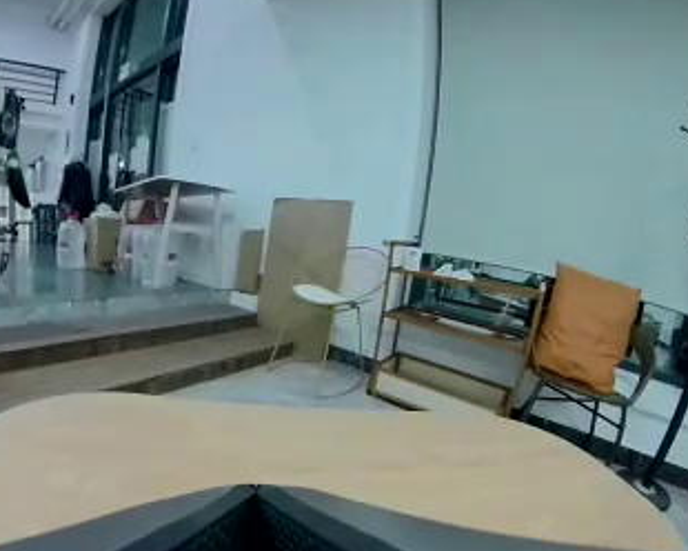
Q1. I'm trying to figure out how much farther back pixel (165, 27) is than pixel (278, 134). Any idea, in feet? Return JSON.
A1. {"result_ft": 3.3}

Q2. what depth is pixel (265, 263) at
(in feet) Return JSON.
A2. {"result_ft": 7.8}

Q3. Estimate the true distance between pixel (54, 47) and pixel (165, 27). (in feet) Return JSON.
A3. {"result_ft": 6.8}

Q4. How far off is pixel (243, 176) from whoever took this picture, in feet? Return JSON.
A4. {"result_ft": 8.2}

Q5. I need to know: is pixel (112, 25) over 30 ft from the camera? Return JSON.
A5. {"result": false}

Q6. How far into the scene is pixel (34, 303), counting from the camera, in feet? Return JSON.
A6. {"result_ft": 4.2}

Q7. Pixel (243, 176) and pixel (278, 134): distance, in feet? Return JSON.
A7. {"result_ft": 1.4}

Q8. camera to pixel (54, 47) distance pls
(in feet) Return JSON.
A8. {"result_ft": 11.1}

